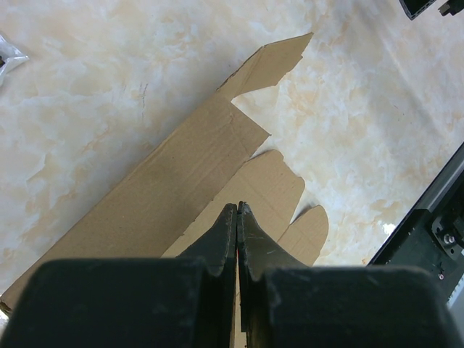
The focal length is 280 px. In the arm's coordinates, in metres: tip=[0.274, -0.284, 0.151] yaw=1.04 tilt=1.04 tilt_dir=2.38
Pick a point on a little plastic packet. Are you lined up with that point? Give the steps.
Little plastic packet: at (11, 57)
Where the gripper would land if lowered straight down: (188, 210)
Gap right in the image ~ -0.143 m
Gap up in the image ~ 0.115 m
Image right, in the arm's axes = (cos(yaw), sin(yaw)) = (cos(1.04), sin(1.04)) = (0.506, 0.862)
Image up, in the arm's axes = (-sin(yaw), cos(yaw)) = (-0.862, 0.506)
Move = gap right * image right + gap up * image up = -0.143 * (0.506, 0.862) + 0.115 * (-0.862, 0.506) = (-0.171, -0.065) m
Goal = tip + move = (0.274, -0.284) + (-0.171, -0.065) = (0.103, -0.349) m
Distance to move = sqrt((-0.171)**2 + (-0.065)**2) = 0.183 m
Lined up (within 0.02 m)? 0.183 >= 0.02, so no
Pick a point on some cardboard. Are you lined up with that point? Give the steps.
Cardboard: at (141, 217)
Where the gripper would land if lowered straight down: (188, 210)
Gap right in the image ~ -0.046 m
Gap up in the image ~ -0.004 m
Image right, in the arm's axes = (cos(yaw), sin(yaw)) = (cos(1.04), sin(1.04)) = (0.506, 0.862)
Image up, in the arm's axes = (-sin(yaw), cos(yaw)) = (-0.862, 0.506)
Move = gap right * image right + gap up * image up = -0.046 * (0.506, 0.862) + (-0.004) * (-0.862, 0.506) = (-0.020, -0.042) m
Goal = tip + move = (0.274, -0.284) + (-0.020, -0.042) = (0.254, -0.326) m
Distance to move = sqrt((-0.020)**2 + (-0.042)**2) = 0.047 m
Lined up (within 0.02 m)? 0.047 >= 0.02, so no
